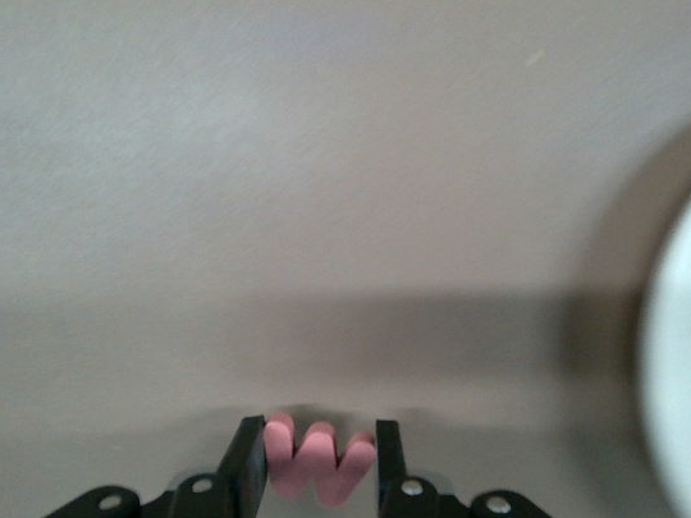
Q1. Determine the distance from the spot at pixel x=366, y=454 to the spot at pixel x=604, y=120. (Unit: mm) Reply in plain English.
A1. Straight-line distance, the spot at pixel x=366, y=454 to the spot at pixel x=604, y=120: 141 mm.

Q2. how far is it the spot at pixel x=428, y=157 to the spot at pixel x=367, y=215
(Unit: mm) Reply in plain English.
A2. The segment joining the spot at pixel x=428, y=157 and the spot at pixel x=367, y=215 has a length of 29 mm.

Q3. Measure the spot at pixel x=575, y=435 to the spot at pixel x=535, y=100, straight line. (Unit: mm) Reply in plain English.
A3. The actual distance between the spot at pixel x=575, y=435 and the spot at pixel x=535, y=100 is close to 123 mm.

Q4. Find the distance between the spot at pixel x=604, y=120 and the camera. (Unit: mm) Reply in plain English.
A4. The distance between the lens and the spot at pixel x=604, y=120 is 173 mm.

